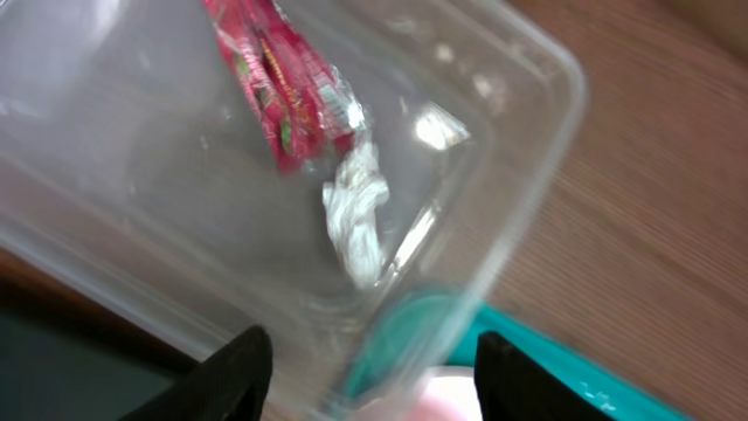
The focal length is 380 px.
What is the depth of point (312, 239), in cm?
24.8
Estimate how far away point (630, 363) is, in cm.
27.2
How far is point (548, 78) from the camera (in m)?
0.27
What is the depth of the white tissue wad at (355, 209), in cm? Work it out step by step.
True span ~ 9.0 cm
Edge pixels: (355, 145), (355, 283)
Span in the image = 283 - 145 = 138 px
Distance = focal length * true span / span in the image = 380 * 9.0 / 138 = 24.8 cm
